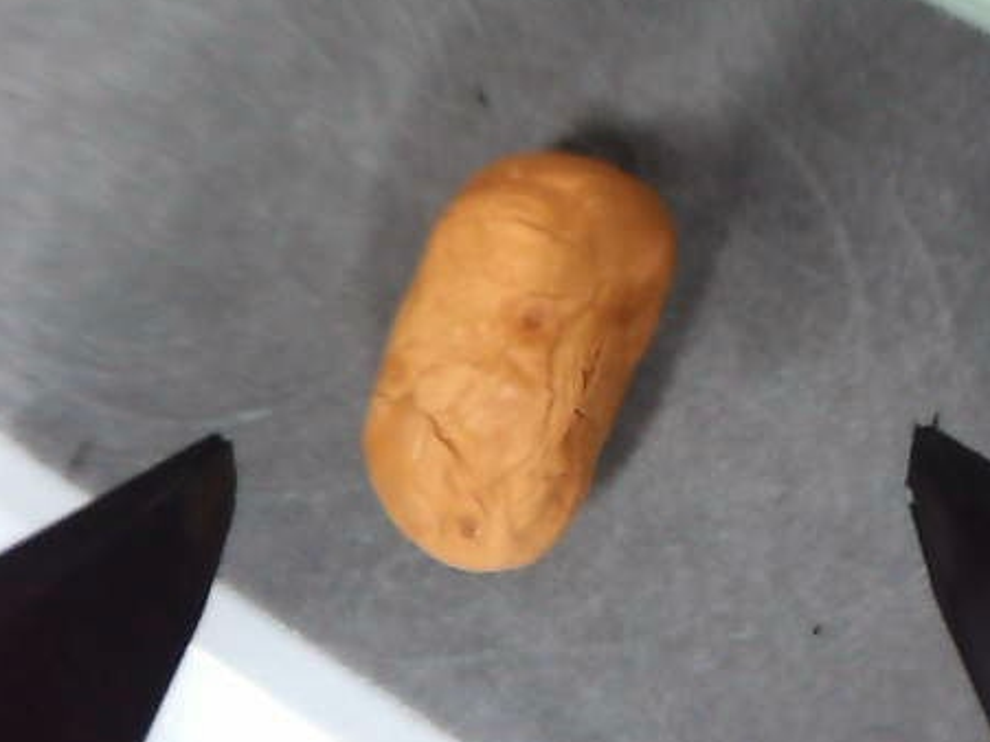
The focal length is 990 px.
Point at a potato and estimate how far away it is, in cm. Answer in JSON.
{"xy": [532, 308], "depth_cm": 19.3}
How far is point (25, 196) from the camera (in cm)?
26.4
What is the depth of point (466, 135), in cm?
24.2
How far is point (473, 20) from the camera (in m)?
0.24
